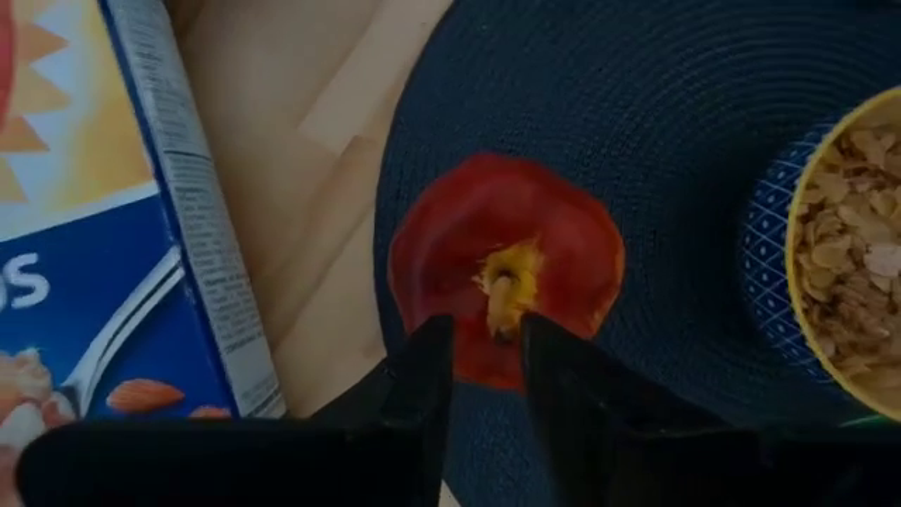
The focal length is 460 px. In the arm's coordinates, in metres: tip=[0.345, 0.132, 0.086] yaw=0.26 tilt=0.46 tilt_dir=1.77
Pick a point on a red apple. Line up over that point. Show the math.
Red apple: at (507, 268)
Spot straight below the gripper: (489, 334)
Error right in the picture ≈ 0.005 m
Error up in the picture ≈ 0.017 m
Picture right, in the arm's axes = (cos(yaw), sin(yaw)) = (cos(0.26), sin(0.26)) = (0.966, 0.257)
Picture up, in the arm's axes = (-sin(yaw), cos(yaw)) = (-0.257, 0.966)
Move = error right × picture right + error up × picture up = 0.005 × (0.966, 0.257) + 0.017 × (-0.257, 0.966) = (0.000, 0.018) m
Goal = tip + move = (0.345, 0.132) + (0.000, 0.018) = (0.345, 0.150) m
Distance to move = √(0.000² + 0.018²) = 0.018 m
Lined up already (within 0.02 m)? 0.018 < 0.02, so yes
